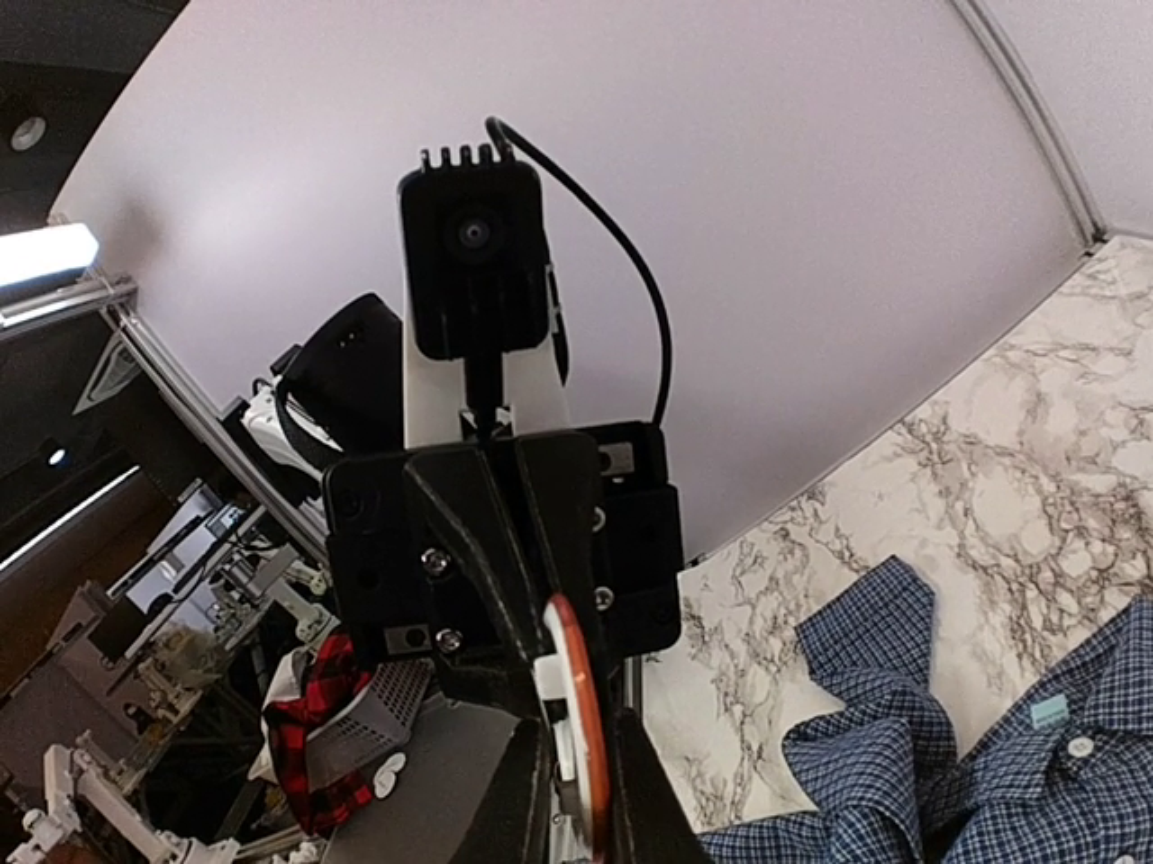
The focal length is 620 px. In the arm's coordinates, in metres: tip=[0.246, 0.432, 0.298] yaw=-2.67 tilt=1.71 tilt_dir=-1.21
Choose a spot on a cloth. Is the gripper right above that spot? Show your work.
Cloth: pixel (995, 800)
Spot straight below the gripper: (568, 742)
Error right in the picture ≈ 0.061 m
Error up in the picture ≈ 0.058 m (measured in the arm's xy plane; from this camera angle, the point appears below the landing spot)
Picture right, in the arm's axes = (cos(yaw), sin(yaw)) = (cos(-2.67), sin(-2.67)) = (-0.891, -0.454)
Picture up, in the arm's axes = (-sin(yaw), cos(yaw)) = (0.454, -0.891)
Move = error right · picture right + error up · picture up = 0.061 · (-0.891, -0.454) + 0.058 · (0.454, -0.891) = (-0.028, -0.079) m
New position = tip + move = (0.246, 0.432) + (-0.028, -0.079) = (0.218, 0.353) m
Length of the move = √((-0.028)² + (-0.079)²) = 0.084 m
Lined up (within 0.02 m)? 0.084 ≥ 0.02, so no
